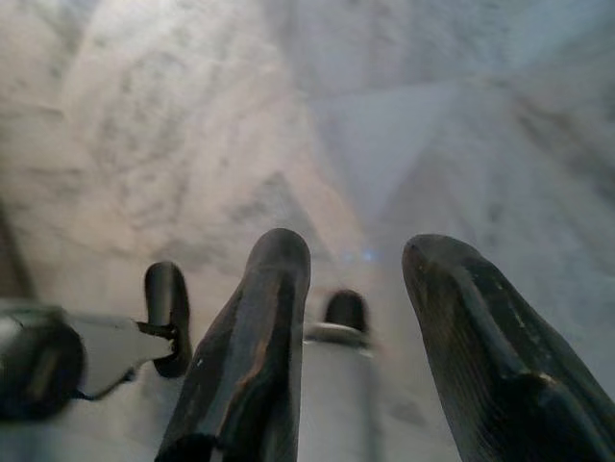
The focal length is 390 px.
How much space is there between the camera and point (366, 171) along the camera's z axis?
615 mm

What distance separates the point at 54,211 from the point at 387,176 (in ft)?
2.078

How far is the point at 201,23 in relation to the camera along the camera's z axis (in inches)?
26.28

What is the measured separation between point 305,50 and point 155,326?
0.498m

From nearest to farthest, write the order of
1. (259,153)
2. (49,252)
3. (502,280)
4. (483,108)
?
(502,280), (483,108), (259,153), (49,252)

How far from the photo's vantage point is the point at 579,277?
564 millimetres

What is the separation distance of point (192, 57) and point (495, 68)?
0.494 meters

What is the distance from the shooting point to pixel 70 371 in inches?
12.87

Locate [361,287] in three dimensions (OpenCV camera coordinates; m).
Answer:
(0.086, 0.096, 0.617)

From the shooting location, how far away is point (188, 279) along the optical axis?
0.675 metres

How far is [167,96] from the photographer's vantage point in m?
0.681

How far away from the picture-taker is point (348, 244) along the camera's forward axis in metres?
0.621

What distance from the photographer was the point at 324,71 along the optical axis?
2.058ft

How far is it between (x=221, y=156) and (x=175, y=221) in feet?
0.463

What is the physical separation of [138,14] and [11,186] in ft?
1.408

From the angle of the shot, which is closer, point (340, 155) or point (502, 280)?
point (502, 280)

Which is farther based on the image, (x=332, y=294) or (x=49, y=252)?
(x=49, y=252)

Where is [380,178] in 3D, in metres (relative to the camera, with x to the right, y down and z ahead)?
(0.114, -0.076, 0.611)

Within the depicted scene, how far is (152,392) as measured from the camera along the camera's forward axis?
69.0 cm

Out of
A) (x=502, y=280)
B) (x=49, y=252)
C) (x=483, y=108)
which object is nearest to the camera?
(x=502, y=280)

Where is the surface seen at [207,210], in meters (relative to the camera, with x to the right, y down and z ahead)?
(-0.173, -0.029, 0.668)

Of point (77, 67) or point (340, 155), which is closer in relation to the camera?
point (340, 155)

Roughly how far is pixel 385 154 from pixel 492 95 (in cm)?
17.8
